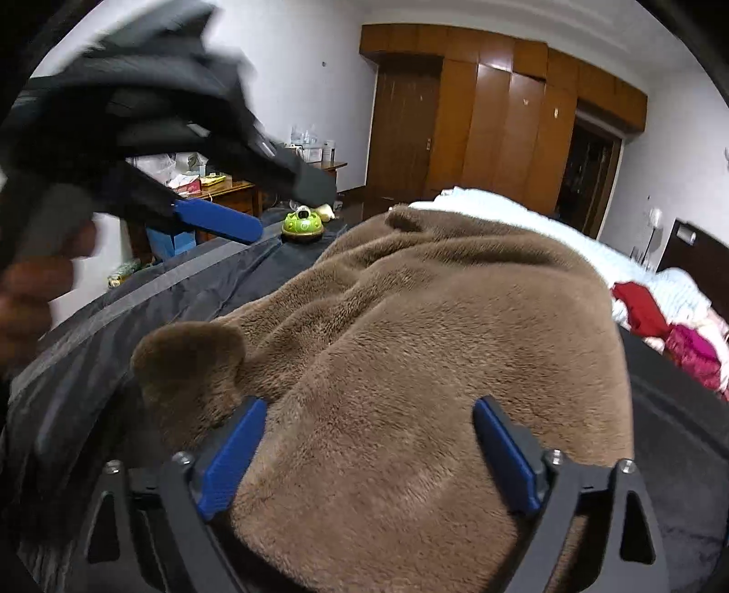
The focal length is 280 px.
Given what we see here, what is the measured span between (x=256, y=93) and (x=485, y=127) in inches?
81.23

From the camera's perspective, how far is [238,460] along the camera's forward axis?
0.085 m

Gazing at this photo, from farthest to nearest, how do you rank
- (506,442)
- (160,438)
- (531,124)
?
(531,124) → (160,438) → (506,442)

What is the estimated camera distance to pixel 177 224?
143 millimetres

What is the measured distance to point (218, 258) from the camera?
37.2cm

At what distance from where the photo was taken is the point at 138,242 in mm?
1195

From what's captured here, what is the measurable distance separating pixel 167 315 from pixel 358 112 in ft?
12.689

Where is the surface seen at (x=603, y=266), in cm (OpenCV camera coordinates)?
(118.6, -28.1, 103.7)

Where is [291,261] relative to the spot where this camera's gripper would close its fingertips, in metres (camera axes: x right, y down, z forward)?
(-0.111, -0.123, 0.254)

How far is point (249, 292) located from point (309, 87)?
296.7 cm

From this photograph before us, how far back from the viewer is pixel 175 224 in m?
0.143

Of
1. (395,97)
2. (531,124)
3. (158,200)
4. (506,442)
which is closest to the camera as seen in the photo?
(506,442)

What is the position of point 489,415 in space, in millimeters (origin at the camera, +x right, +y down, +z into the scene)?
(45, 35, 95)

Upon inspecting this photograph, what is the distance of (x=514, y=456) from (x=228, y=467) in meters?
0.095

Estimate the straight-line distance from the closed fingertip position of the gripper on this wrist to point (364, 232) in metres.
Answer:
0.151

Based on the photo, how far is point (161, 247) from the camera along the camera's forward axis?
1.147 metres

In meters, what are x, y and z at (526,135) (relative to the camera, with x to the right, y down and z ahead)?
(1.467, -1.744, 1.898)

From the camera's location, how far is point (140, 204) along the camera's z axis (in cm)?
10.9

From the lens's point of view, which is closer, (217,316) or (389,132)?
(217,316)

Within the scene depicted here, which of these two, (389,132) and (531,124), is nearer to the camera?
(531,124)

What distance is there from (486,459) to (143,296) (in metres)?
0.407

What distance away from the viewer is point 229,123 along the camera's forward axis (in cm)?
6.4

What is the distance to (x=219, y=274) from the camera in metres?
0.338

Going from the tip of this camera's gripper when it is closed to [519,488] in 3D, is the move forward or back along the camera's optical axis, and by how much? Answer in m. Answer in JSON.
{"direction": "back", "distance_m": 0.061}

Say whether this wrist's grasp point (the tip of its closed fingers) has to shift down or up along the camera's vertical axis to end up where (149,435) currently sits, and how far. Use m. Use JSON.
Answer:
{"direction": "down", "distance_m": 0.050}

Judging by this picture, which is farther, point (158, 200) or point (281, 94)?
point (281, 94)

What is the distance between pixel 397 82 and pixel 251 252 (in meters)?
3.878
